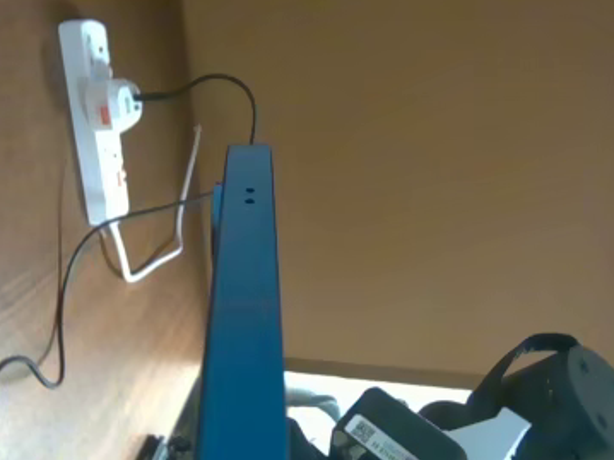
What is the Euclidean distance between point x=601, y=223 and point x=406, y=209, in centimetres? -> Straight line: 29 centimetres.
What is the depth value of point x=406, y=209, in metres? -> About 0.94 metres.
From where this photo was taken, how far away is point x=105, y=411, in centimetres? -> Point x=105, y=411 sits about 61 centimetres away.
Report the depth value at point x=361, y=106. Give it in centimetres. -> Somewhere near 89 centimetres.
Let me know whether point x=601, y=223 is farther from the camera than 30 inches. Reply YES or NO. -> YES
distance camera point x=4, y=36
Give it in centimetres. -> 44 centimetres.
